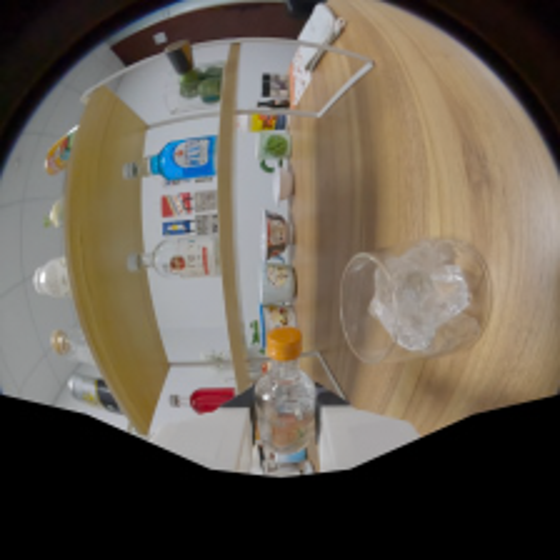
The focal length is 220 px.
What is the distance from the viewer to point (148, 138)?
4.945 feet

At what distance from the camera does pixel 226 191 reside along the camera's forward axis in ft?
0.489

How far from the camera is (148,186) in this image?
5.469 ft

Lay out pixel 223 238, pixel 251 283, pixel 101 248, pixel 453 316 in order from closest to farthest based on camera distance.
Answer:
pixel 453 316, pixel 223 238, pixel 101 248, pixel 251 283

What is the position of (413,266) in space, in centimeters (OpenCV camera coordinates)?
(6.6, -0.8, 9.3)

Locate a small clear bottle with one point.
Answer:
(286,418)

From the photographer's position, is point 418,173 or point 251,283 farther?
point 251,283

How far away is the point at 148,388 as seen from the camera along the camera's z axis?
27.3 cm

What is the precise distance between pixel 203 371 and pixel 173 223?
1.324m

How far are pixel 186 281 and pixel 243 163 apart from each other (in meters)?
1.241

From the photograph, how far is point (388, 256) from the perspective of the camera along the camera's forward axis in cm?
10.1

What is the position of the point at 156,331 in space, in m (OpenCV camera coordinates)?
(-0.232, 0.093, 0.355)

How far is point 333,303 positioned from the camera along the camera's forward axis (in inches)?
14.06

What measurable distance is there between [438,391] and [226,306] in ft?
0.632

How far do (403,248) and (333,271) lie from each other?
242 mm

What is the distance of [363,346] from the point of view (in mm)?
126

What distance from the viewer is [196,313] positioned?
2095mm

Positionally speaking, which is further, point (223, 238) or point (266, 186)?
point (266, 186)
